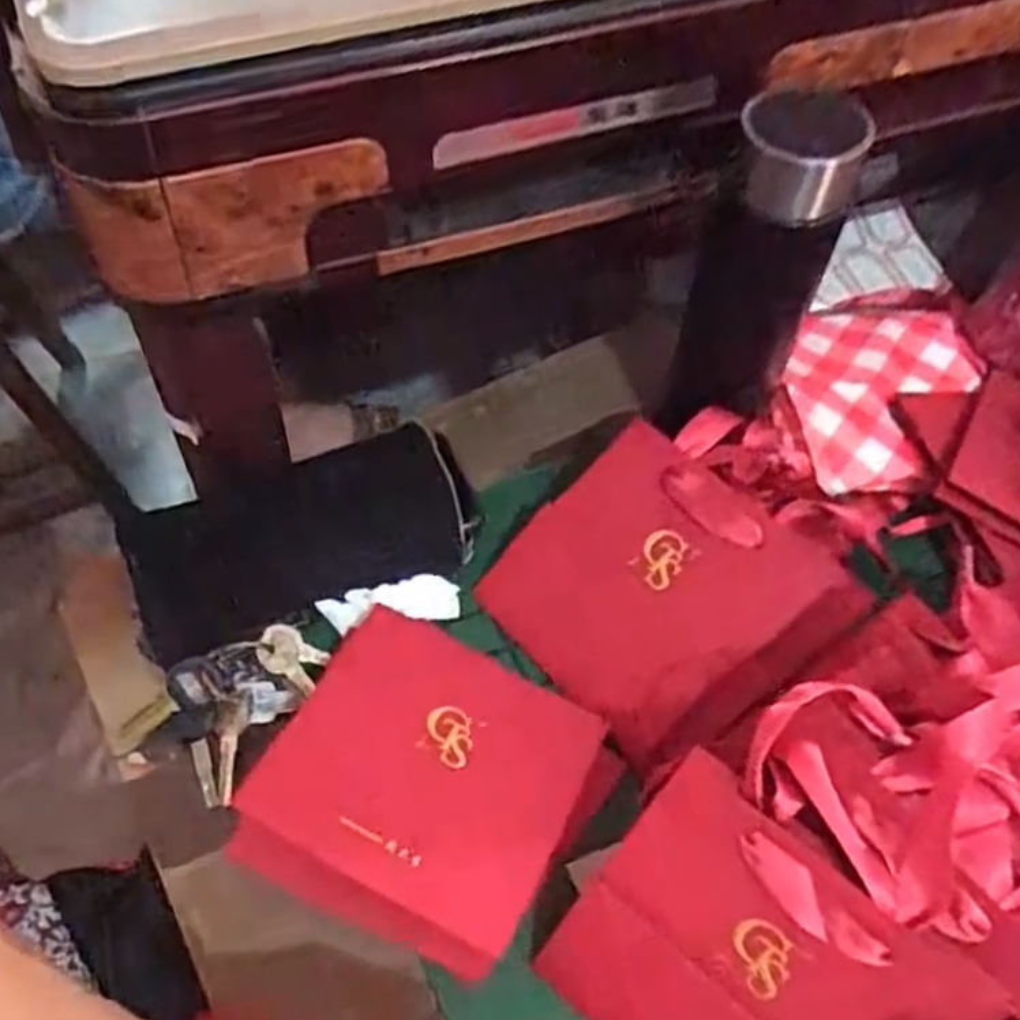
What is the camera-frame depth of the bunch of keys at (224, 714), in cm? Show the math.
Opposite edges: (322, 649), (206, 805)
Physical span across the view: about 10.7 cm
Span in the image = sqrt((322 - 206)^2 + (805 - 649)^2) = 194 px
Focal length: about 920 px
Distance from the camera = focal length * physical span / span in the image = 920 * 10.7 / 194 = 50.7 cm
